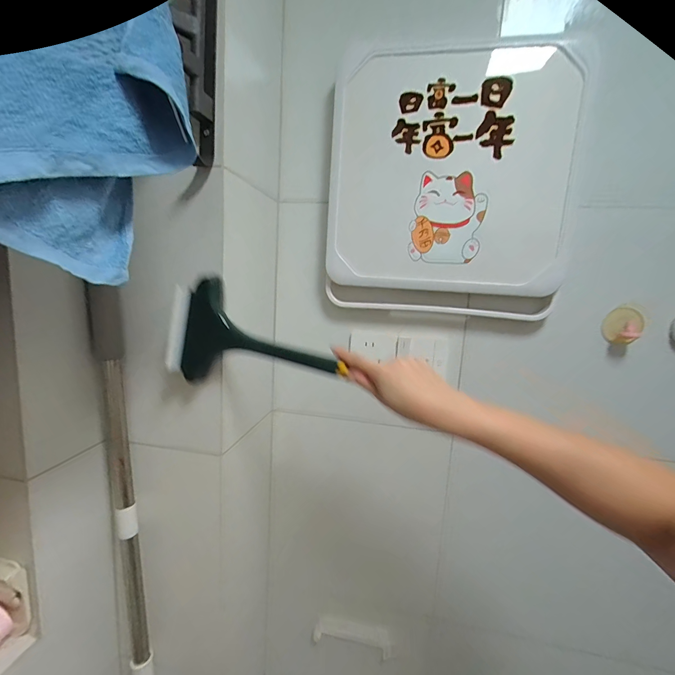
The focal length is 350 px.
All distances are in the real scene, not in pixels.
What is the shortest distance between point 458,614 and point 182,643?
1.765 ft

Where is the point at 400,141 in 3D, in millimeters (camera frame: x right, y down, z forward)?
(99, -306, 545)

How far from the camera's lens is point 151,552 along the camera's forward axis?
1.827 feet

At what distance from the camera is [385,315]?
616 mm

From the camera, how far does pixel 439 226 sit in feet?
1.806

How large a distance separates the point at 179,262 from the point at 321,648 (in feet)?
2.721

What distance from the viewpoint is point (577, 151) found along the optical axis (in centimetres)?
54.7

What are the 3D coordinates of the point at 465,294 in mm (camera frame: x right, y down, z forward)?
(212, -71, 577)

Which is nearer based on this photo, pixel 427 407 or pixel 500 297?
pixel 427 407

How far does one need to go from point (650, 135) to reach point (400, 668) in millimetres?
988

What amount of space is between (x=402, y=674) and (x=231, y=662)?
35.6 centimetres

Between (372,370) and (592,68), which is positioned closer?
(372,370)

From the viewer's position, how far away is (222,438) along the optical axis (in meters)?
0.513

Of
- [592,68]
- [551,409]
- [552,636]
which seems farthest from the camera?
[552,636]

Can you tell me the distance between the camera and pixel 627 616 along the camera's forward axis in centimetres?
65.3

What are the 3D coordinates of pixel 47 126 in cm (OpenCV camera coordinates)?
(-18.3, -13.3, 22.0)

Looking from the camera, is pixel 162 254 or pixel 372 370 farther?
pixel 162 254

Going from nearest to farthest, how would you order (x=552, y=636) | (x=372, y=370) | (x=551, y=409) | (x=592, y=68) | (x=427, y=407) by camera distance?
1. (x=427, y=407)
2. (x=372, y=370)
3. (x=592, y=68)
4. (x=551, y=409)
5. (x=552, y=636)

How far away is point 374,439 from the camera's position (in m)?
0.697

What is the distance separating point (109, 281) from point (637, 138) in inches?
21.24

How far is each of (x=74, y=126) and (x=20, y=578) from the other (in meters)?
0.539

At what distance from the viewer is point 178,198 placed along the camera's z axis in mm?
465

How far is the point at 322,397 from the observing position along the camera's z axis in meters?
0.684
